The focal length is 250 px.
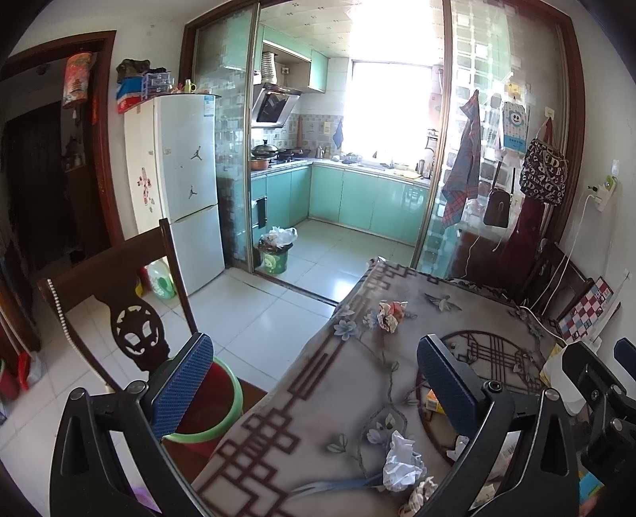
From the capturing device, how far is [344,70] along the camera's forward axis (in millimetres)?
2543

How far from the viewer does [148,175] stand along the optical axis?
4.121ft

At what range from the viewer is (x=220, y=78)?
4.559ft

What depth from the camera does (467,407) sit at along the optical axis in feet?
0.205

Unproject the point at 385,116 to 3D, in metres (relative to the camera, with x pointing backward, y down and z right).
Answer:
(-2.631, -1.855, 0.916)

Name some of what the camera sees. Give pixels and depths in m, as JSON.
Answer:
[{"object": "green-rimmed bin", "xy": [215, 402], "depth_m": 0.588}, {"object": "bench", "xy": [318, 398], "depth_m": 0.404}, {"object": "dark wooden chair", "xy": [119, 286], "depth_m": 0.488}]

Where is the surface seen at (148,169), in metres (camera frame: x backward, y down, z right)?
(-1.234, -0.595, -1.072)

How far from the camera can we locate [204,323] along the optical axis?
1.494 metres

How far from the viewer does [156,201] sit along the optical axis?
1.322 m

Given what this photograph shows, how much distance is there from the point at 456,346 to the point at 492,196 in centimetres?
82.6

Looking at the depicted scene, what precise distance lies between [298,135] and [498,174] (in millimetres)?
3005

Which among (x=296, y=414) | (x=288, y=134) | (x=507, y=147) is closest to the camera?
(x=296, y=414)

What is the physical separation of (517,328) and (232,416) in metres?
0.837

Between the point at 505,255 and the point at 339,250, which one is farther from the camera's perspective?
the point at 339,250

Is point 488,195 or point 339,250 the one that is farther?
point 339,250

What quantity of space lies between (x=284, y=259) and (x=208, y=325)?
83.8cm

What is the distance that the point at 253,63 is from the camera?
1.211 meters

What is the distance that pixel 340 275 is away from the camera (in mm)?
2097
